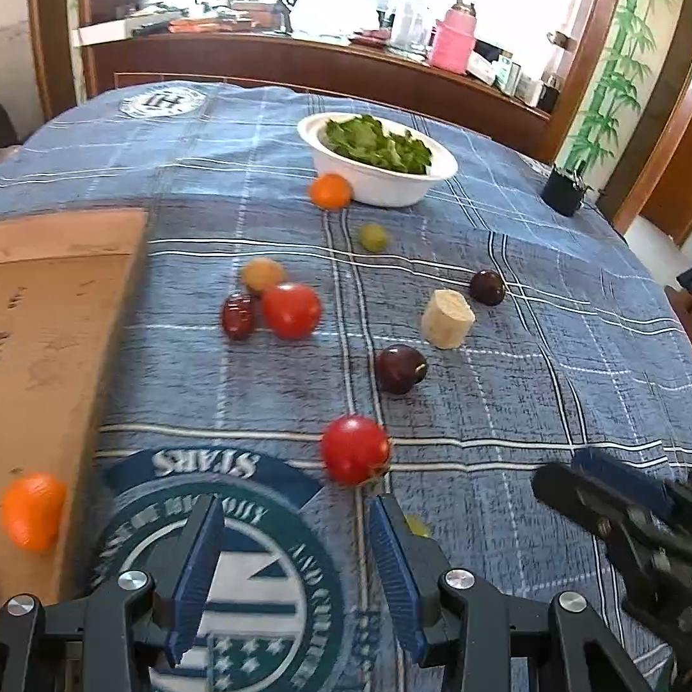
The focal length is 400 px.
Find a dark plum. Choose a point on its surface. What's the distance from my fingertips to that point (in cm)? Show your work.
Where the fingertips would meet: pixel (294, 504), depth ≈ 13.1 cm
Dark plum: pixel (400, 367), depth ≈ 20.8 cm
Ahead = object depth − fingertip depth = 20.8 − 13.1 = 7.7 cm
Right of the fingertips ≈ 5.7 cm
Down from the fingertips ≈ -5.3 cm
Distance = √(ahead² + right² + down²) = √(7.7² + 5.7² + (-5.3)²) = 10.9 cm
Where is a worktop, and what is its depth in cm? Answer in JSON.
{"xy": [539, 380], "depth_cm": 24.0}
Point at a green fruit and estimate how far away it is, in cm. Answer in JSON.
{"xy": [373, 236], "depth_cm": 27.8}
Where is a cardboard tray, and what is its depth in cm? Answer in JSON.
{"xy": [110, 341], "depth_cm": 18.3}
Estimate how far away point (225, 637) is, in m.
0.15
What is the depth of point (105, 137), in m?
0.37
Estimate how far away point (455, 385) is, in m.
0.23
